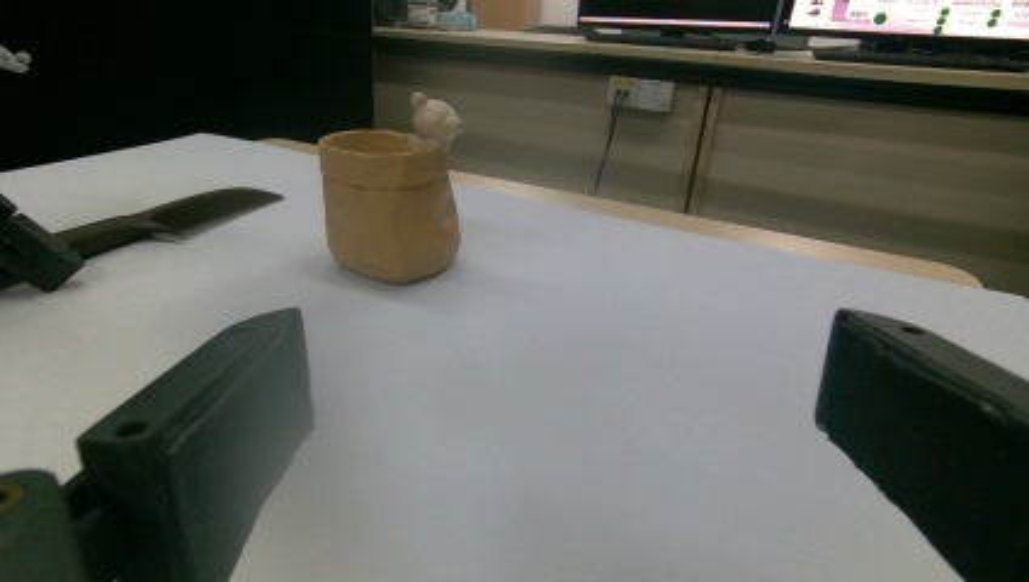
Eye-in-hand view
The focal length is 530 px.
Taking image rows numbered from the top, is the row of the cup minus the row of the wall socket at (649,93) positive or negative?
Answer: Positive
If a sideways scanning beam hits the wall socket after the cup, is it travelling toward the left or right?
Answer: Right
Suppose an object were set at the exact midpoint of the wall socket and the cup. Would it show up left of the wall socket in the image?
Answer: Yes
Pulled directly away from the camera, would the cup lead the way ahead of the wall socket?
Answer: No
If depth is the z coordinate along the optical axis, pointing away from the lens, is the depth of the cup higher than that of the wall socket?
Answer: No
